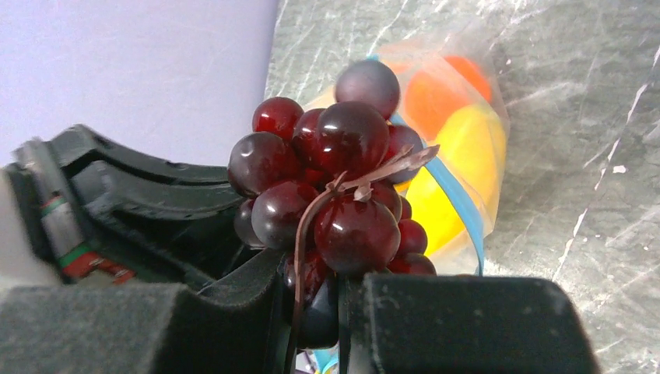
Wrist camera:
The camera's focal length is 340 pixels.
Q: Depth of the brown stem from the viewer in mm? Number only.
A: 94
